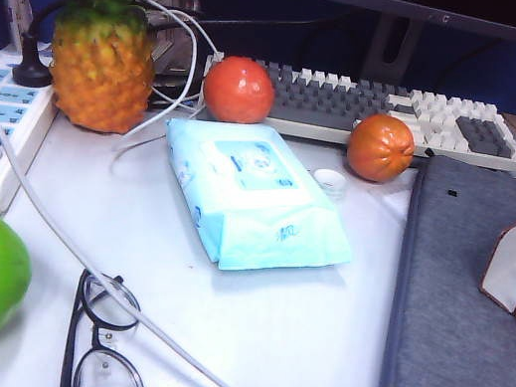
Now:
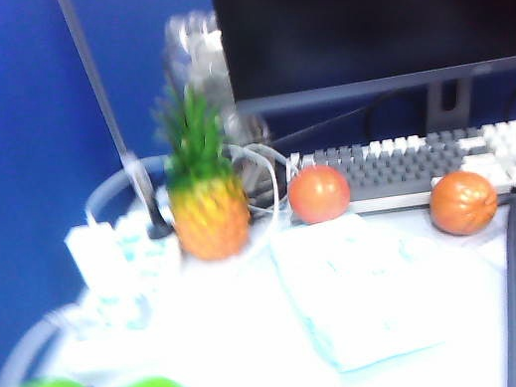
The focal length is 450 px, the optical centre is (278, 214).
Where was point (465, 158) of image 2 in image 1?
[390, 112]
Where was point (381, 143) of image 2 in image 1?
[313, 73]
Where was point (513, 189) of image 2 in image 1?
[428, 152]
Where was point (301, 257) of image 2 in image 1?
[203, 147]
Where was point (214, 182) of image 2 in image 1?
[119, 29]
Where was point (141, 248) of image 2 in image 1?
[1, 87]
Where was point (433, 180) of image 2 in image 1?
[356, 122]
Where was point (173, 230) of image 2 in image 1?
[49, 77]
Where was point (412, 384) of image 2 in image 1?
[292, 300]
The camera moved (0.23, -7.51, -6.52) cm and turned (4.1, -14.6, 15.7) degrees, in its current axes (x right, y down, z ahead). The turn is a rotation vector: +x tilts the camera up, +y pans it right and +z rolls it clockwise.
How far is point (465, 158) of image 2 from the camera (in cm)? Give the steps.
In image 1: (390, 112)
Lens distortion: small
Without the rotation = (390, 112) rotated by (-4.1, 14.6, -15.7) degrees = (487, 92)
Shift in y = 92 - 158 = -66 px
Pixels from centre = 92 - 214 = -122 px
Depth = (focal length · move down - pixels from centre · move ahead) / shift = (450 · (-7.51) - (-122) · (-6.52)) / (-66) = (-3379.5 - 795.44) / (-66) = -4174.94 / (-66) = 63.3 cm
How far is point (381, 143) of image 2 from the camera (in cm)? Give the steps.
In image 1: (313, 73)
Lens distortion: small
Without the rotation = (313, 73) rotated by (-4.1, 14.6, -15.7) degrees = (393, 82)
Shift in y = 82 - 143 = -61 px
Pixels from centre = 82 - 214 = -132 px
Depth = (focal length · move down - pixels from centre · move ahead) / shift = (450 · (-7.51) - (-132) · (-6.52)) / (-61) = (-3379.5 - 860.64) / (-61) = -4240.14 / (-61) = 69.5 cm
